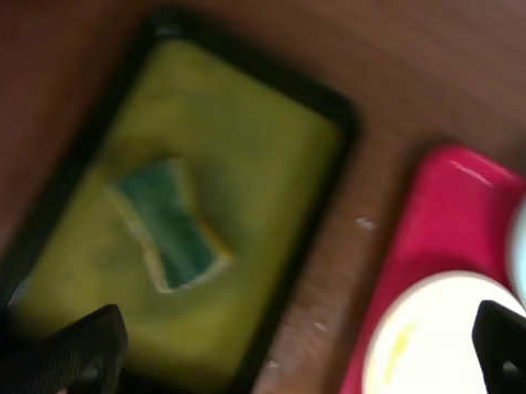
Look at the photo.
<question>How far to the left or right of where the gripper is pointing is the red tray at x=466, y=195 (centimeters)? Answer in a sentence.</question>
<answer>I need to move sideways to line up with the red tray, and the move is 16.6 cm right.</answer>
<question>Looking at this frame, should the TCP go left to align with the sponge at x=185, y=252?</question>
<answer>yep</answer>
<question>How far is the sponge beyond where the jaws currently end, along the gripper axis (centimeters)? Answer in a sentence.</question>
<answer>The forward offset of the sponge from the gripper's fingertips along the tool axis is 15.4 cm.</answer>
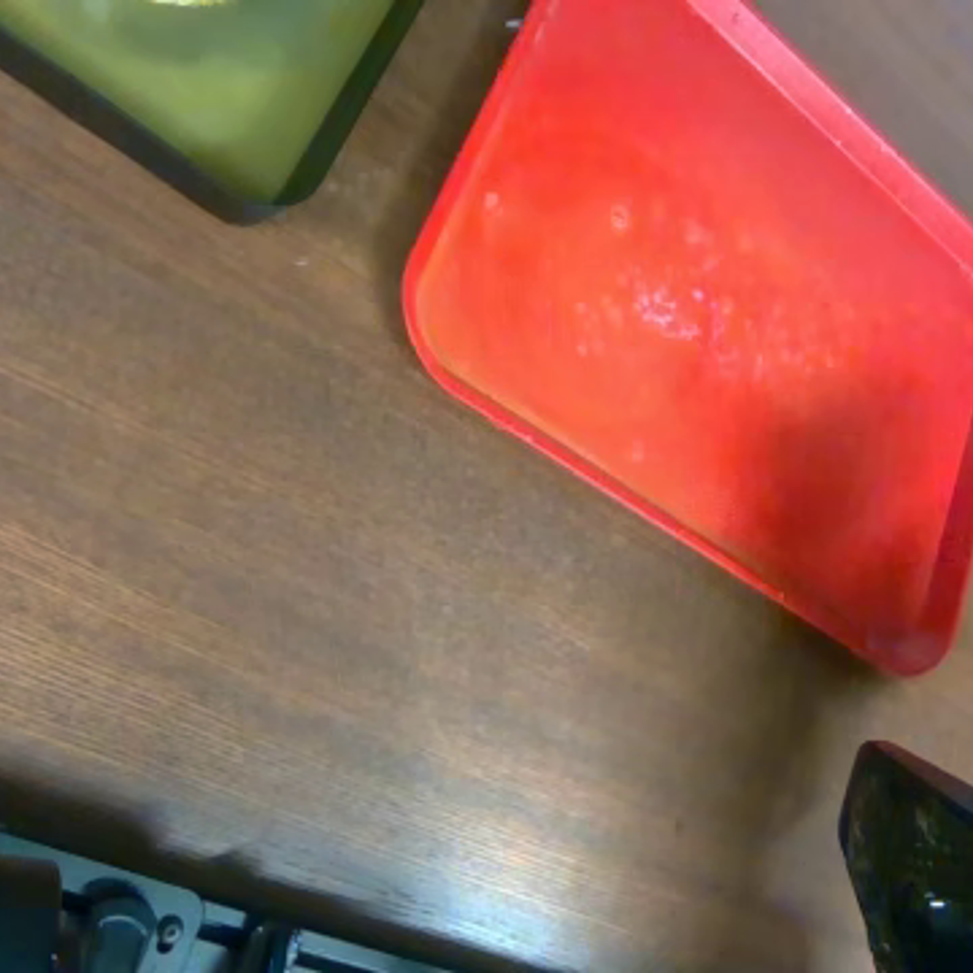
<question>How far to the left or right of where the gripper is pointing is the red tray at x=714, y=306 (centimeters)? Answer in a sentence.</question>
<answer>I need to move sideways to line up with the red tray, and the move is 16.2 cm right.</answer>
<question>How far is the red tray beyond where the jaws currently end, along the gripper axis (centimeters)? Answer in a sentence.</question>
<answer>The forward offset of the red tray from the gripper's fingertips along the tool axis is 40.8 cm.</answer>
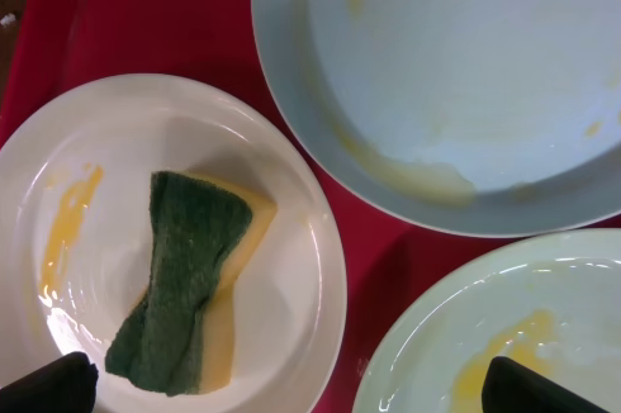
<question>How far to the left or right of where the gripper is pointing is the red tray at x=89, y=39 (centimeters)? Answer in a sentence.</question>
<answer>I need to move sideways to line up with the red tray, and the move is 10.2 cm left.</answer>
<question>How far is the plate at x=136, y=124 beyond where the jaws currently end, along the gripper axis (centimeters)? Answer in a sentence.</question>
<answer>The forward offset of the plate at x=136, y=124 from the gripper's fingertips along the tool axis is 13.3 cm.</answer>
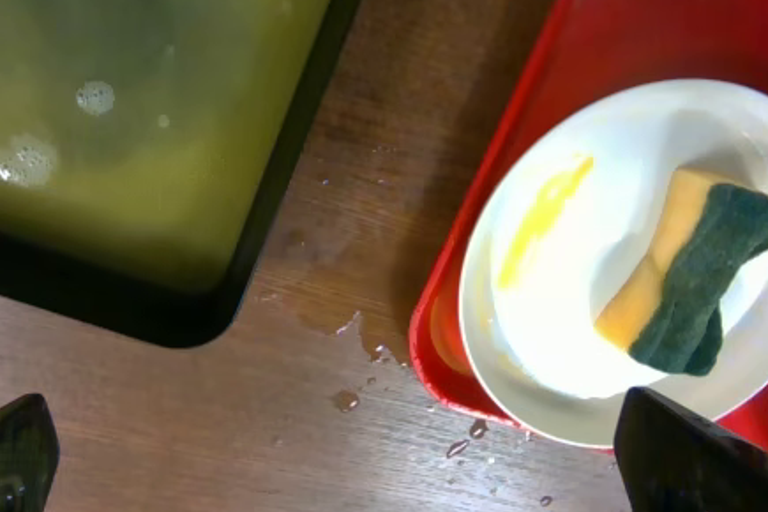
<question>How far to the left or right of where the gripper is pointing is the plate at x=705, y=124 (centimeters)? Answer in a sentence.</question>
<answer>I need to move sideways to line up with the plate at x=705, y=124, and the move is 17.0 cm right.</answer>
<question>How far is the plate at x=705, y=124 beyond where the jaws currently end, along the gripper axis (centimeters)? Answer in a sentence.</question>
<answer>The forward offset of the plate at x=705, y=124 from the gripper's fingertips along the tool axis is 18.8 cm.</answer>
